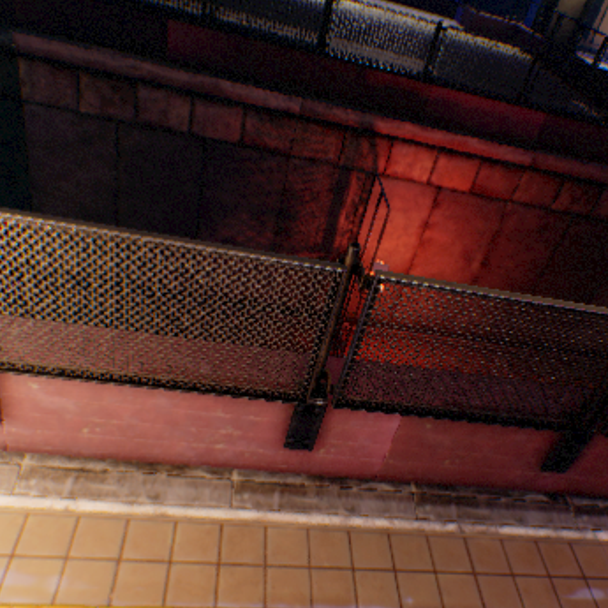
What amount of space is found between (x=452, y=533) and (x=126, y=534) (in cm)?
266

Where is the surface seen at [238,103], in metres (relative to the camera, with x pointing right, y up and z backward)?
(-1.43, 4.57, -13.44)

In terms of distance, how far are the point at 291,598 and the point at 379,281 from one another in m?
2.40

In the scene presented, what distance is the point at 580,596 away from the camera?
440cm

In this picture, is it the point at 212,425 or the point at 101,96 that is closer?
the point at 212,425

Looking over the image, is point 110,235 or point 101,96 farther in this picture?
point 101,96

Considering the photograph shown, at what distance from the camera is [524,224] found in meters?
15.5

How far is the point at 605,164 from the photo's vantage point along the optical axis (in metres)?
14.8

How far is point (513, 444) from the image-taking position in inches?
188

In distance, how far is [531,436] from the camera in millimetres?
4724

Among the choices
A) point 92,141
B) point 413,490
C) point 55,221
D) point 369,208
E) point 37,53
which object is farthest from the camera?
point 369,208

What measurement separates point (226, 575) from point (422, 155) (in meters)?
12.2

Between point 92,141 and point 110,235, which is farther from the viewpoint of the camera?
point 92,141

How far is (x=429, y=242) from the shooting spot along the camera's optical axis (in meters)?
15.8

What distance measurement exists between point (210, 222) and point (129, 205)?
2027 mm

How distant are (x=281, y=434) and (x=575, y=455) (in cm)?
263

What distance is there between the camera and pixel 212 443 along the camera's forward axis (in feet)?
15.0

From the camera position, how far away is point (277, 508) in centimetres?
457

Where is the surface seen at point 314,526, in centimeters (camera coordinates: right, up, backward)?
(10, -182, -451)

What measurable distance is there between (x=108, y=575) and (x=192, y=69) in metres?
11.7

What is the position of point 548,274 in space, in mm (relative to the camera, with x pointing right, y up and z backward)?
(7409, 877, -16527)

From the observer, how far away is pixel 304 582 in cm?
410

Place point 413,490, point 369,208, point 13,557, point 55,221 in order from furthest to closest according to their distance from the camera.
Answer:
point 369,208 → point 413,490 → point 13,557 → point 55,221
